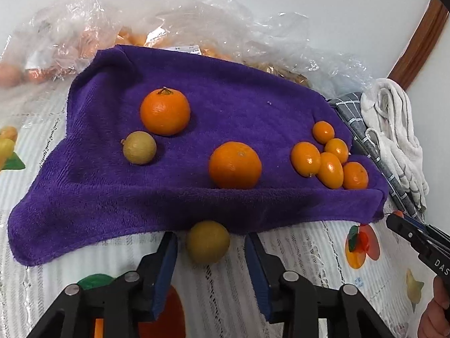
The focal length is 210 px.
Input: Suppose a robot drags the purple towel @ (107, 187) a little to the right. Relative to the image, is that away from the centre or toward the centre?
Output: Toward the centre.
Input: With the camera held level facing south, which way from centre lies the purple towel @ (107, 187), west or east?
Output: East.
